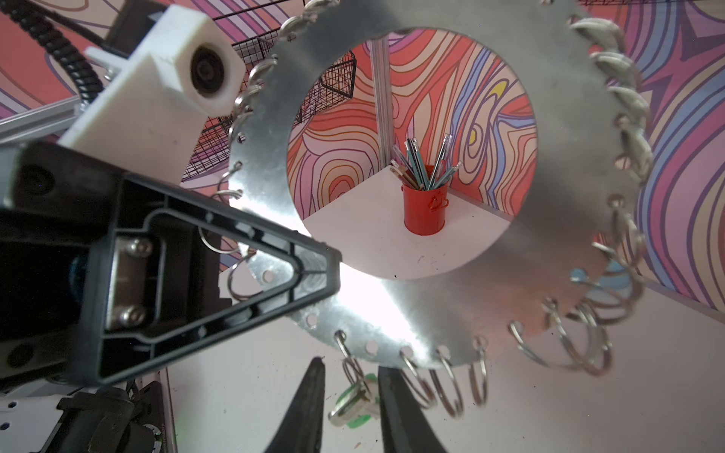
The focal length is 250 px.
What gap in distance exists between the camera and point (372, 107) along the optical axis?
0.729 metres

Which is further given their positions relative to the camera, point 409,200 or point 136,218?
point 409,200

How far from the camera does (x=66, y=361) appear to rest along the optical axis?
3.31 inches

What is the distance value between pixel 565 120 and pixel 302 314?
11.4cm

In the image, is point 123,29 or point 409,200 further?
point 409,200

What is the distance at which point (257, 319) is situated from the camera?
8.8 centimetres

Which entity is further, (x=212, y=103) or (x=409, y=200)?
(x=409, y=200)

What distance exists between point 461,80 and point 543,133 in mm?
548

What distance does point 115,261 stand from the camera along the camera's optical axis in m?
0.084

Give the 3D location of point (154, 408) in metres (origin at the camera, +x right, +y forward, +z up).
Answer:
(-0.313, 0.410, -0.277)

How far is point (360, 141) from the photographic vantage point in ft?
2.478

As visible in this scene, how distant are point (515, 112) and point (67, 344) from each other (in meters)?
0.627

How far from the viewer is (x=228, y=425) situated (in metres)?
0.382

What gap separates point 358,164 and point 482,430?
2.121ft

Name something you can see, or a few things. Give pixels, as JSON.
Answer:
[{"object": "green key", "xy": [353, 410]}]

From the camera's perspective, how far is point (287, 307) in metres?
0.087

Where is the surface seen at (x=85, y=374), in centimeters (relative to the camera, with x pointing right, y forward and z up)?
(-8.3, 8.0, -4.4)

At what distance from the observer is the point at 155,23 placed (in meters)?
0.105
